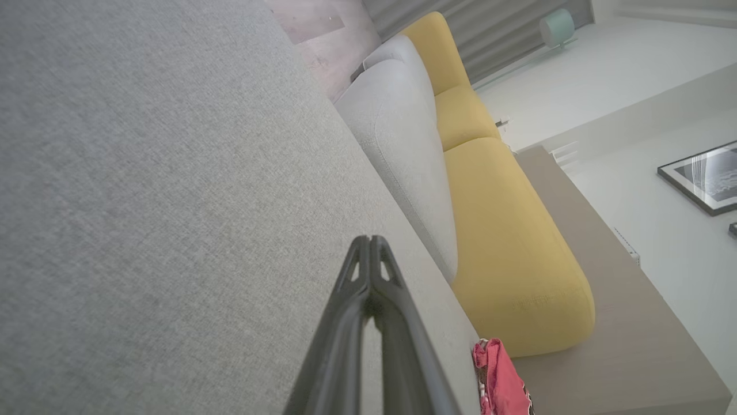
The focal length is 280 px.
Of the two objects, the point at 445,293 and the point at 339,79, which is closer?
the point at 445,293

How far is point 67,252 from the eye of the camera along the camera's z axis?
10.3 cm

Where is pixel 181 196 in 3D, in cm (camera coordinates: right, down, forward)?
(-9.9, -1.2, 14.8)

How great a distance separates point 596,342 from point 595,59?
2520mm

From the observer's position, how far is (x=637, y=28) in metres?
2.349

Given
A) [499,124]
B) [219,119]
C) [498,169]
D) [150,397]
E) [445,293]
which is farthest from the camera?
[499,124]

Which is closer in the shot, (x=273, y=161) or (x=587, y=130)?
(x=273, y=161)

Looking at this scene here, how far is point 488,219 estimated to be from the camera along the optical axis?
106.6 cm

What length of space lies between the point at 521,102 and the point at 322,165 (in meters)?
2.658

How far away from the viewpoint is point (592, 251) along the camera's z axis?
1.097m

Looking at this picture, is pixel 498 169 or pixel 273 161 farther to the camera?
pixel 498 169

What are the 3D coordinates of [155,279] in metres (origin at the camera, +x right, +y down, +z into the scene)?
(-0.097, 0.027, 0.126)

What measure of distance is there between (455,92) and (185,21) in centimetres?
259.7

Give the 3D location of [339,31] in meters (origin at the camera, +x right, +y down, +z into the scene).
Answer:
(-0.191, -1.253, 1.844)

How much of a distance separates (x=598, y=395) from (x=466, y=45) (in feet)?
11.556

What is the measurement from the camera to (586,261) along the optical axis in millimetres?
1074

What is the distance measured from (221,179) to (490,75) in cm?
390.0

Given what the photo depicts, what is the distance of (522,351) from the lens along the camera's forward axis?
89.7cm

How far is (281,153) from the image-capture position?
23.0 cm

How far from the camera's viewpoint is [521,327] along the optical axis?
0.816 metres

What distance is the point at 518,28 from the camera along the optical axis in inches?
118.55

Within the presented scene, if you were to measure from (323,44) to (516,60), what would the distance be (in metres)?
2.739

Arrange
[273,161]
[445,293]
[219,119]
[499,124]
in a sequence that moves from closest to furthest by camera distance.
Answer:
[219,119] < [273,161] < [445,293] < [499,124]
